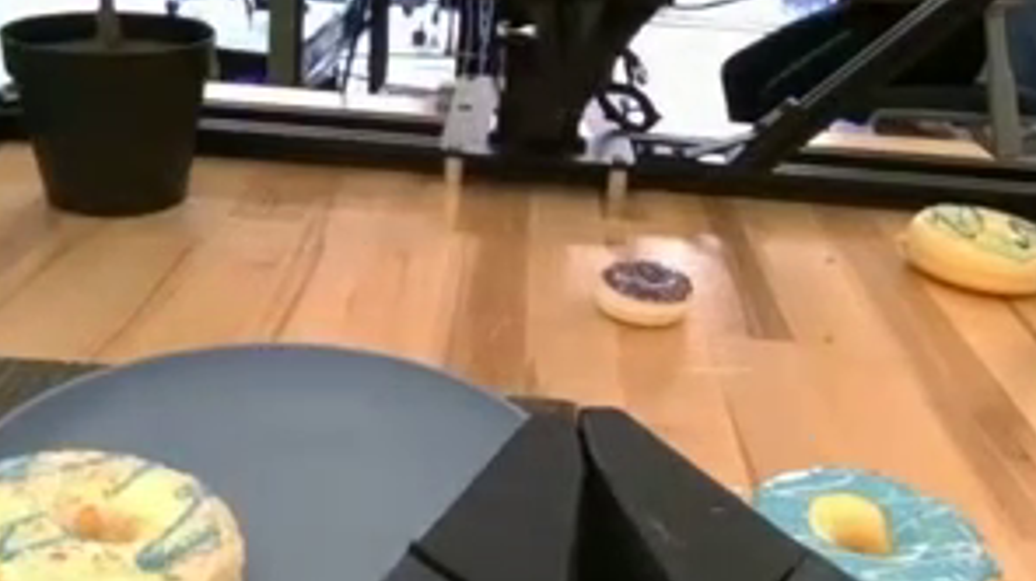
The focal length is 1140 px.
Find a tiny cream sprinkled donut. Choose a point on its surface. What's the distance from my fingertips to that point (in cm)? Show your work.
Where the fingertips would meet: at (586, 469), depth ≈ 11.0 cm
Tiny cream sprinkled donut: at (638, 288), depth ≈ 57.0 cm
Ahead = object depth − fingertip depth = 57.0 − 11.0 = 46.0 cm
Right of the fingertips ≈ 6.9 cm
Down from the fingertips ≈ -1.0 cm
Straight-line distance = √(ahead² + right² + down²) = √(46.0² + 6.9² + (-1.0)²) = 46.5 cm
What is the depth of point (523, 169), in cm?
75.0
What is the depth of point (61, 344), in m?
0.50
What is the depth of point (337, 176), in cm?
73.8
